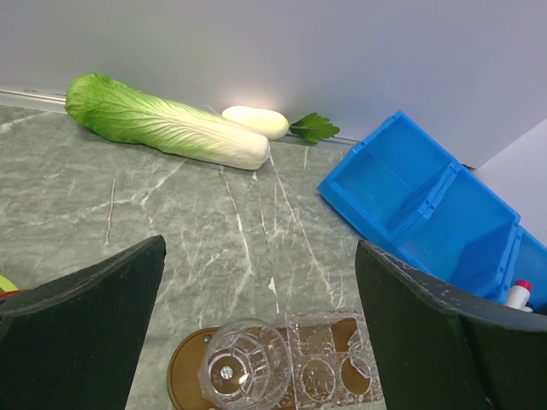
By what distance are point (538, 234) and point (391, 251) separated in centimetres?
44.3

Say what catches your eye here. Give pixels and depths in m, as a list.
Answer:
- blue bins (427, 205): 0.532 m
- red-capped white tube (517, 295): 0.594 m

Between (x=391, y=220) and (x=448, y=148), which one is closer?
(x=391, y=220)

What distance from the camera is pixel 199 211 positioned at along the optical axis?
1.666 feet

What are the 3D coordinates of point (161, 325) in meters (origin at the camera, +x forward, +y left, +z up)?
(0.405, 0.135, -0.144)

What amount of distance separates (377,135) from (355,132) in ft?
0.437

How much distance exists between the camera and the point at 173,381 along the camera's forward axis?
35.6cm

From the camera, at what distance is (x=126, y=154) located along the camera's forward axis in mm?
514

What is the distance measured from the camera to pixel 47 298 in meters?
0.080

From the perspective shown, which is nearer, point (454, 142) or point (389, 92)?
point (389, 92)

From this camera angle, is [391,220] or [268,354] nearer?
[268,354]

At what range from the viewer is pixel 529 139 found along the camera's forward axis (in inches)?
30.29

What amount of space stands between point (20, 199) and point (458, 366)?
1.665 ft

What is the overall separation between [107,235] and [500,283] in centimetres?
56.9

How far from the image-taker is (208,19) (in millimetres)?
470

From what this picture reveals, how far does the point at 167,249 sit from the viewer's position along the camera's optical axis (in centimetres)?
45.8

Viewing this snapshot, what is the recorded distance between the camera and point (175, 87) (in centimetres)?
56.0

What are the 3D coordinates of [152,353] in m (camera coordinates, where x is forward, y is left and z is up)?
(0.386, 0.139, -0.170)
